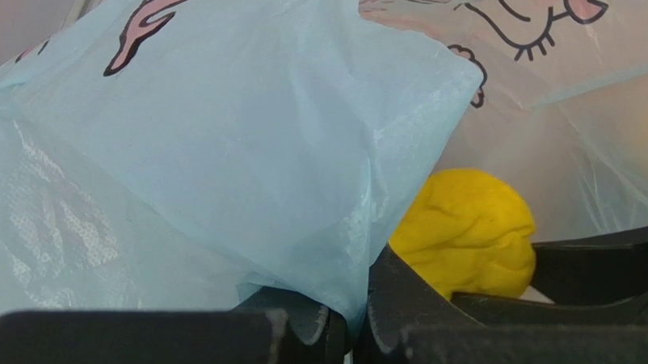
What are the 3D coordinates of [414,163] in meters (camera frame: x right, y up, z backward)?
(0.017, 0.003, -0.096)

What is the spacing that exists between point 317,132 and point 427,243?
0.123 m

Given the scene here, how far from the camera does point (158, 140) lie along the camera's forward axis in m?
0.112

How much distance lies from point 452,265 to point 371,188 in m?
0.129

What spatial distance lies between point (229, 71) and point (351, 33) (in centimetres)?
2.8

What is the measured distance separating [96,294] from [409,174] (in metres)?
0.080

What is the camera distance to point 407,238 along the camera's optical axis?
0.206 m

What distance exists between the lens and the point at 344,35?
0.356 ft

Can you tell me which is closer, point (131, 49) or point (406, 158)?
point (406, 158)

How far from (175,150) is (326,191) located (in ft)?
0.118

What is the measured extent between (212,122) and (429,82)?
44 millimetres

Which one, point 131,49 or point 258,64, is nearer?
point 258,64

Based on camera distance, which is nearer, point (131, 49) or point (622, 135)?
point (131, 49)

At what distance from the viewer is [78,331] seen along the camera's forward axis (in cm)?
3.5

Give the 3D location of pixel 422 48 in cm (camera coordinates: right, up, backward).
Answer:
(2.0, 2.7, -10.4)

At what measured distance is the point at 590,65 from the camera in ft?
0.858

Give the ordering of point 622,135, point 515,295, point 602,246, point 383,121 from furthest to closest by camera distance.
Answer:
point 622,135, point 515,295, point 602,246, point 383,121

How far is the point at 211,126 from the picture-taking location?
4.22 inches

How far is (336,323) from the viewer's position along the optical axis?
8.0cm

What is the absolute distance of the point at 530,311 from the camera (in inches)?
6.79

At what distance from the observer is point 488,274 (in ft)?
0.679

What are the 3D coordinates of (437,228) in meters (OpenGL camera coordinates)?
(0.045, -0.018, -0.206)

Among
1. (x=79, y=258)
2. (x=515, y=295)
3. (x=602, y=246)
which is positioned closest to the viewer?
(x=79, y=258)
